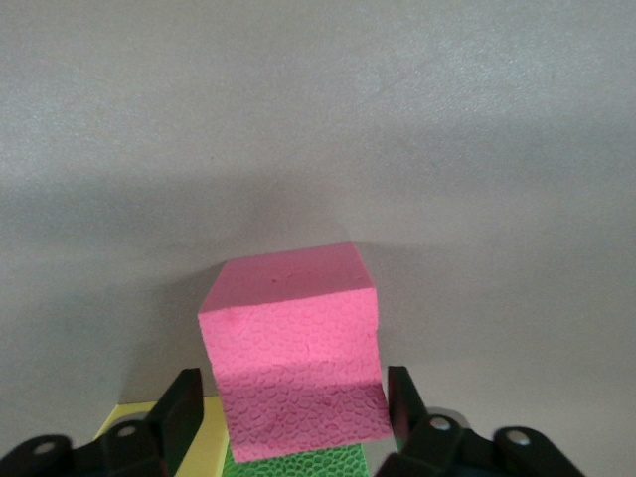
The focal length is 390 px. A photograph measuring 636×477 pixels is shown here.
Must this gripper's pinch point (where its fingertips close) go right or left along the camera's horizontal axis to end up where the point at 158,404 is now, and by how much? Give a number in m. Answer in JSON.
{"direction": "left", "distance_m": 0.042}

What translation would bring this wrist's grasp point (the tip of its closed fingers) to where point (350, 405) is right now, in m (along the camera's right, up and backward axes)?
(0.021, 0.003, 0.033)

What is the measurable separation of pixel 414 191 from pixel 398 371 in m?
0.080

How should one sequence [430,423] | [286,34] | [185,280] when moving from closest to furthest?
[430,423], [286,34], [185,280]

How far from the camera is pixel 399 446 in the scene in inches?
5.06

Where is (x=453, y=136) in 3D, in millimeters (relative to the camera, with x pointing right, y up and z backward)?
(60, 46, -172)

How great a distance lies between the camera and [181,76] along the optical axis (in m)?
0.158

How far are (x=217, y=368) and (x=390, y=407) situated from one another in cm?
6.5

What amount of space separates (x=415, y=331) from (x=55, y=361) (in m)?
0.178

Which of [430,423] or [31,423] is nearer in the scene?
[430,423]

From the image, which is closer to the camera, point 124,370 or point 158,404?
point 158,404

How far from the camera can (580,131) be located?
17.5cm

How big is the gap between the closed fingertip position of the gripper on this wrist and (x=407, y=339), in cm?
6.4

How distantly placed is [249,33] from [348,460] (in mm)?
181

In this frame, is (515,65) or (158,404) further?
(515,65)

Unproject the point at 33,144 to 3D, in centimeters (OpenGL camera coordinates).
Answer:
(-12.1, 4.0, -16.1)

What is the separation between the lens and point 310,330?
0.413 feet

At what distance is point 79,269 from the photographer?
0.175m

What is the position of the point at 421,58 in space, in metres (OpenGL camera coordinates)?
(0.043, 0.078, -0.163)

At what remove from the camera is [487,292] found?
192 millimetres

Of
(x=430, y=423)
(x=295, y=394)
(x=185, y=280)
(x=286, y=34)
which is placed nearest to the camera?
(x=430, y=423)

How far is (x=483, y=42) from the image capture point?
0.163 meters

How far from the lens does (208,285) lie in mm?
180

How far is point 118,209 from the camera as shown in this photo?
170 mm

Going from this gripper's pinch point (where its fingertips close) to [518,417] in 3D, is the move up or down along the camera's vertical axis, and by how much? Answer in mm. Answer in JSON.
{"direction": "down", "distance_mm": 39}

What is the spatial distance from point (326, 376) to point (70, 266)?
129 mm

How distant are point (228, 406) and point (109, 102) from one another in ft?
0.427
